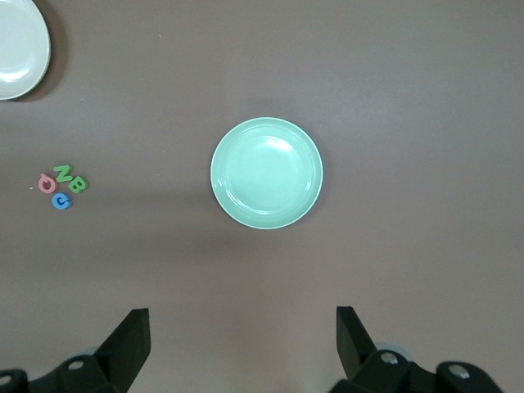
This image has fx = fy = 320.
Edge to edge, the mint green plate at 266,164 spans 198 mm.
The distance between the camera and the mint green plate at 266,164 comes out to 578 mm.
